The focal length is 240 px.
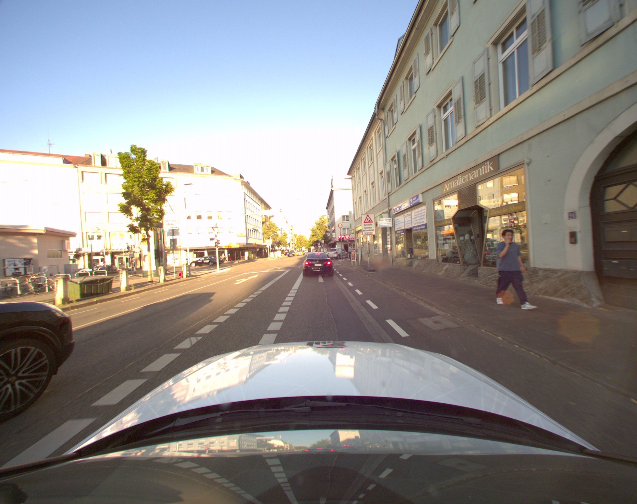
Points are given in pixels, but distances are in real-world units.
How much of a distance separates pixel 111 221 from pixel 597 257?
2078 inches

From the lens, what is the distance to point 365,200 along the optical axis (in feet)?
80.6

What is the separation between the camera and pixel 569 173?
4973 mm

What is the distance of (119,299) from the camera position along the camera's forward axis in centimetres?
1082

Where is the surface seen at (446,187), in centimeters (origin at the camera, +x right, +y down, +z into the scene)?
(484, -243, 934)

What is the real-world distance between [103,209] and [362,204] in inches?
1637

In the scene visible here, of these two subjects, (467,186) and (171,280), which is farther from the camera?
(171,280)

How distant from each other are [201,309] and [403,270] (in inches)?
407

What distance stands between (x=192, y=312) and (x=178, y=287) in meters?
8.41

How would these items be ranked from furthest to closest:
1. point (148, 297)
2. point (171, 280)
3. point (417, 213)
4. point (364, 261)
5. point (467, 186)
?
point (364, 261)
point (171, 280)
point (417, 213)
point (148, 297)
point (467, 186)

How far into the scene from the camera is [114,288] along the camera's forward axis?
13.0 metres

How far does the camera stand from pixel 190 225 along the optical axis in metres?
43.6

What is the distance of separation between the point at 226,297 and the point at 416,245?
35.9ft

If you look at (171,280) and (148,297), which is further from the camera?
(171,280)

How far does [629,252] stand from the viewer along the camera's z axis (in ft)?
14.1

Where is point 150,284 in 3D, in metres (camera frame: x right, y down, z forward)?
(-10.39, 2.00, 14.32)

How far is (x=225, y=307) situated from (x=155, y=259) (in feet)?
54.4

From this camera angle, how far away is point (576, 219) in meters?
4.94

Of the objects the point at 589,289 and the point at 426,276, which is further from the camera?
the point at 426,276

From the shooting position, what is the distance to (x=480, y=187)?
307 inches

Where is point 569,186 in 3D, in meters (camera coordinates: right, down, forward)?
(5.17, -1.31, 4.99)

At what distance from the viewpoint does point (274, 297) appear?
26.5 ft

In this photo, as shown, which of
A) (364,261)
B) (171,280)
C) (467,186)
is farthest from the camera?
(364,261)
